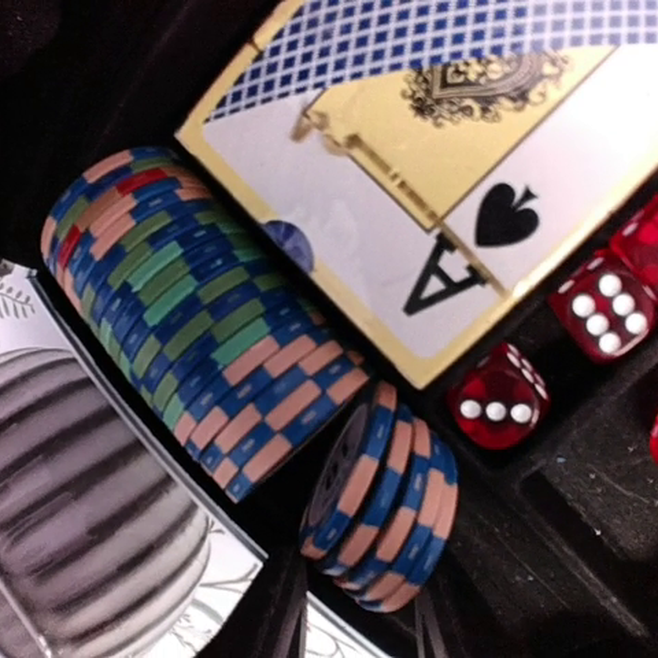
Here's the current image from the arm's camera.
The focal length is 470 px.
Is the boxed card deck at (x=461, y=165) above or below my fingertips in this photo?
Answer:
Above.
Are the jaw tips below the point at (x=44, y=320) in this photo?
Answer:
Yes.
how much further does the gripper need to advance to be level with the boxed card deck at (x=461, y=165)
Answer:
Approx. 1.0 centimetres.
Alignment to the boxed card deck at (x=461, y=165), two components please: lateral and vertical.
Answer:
Right: 1.5 centimetres, up: 8.0 centimetres.
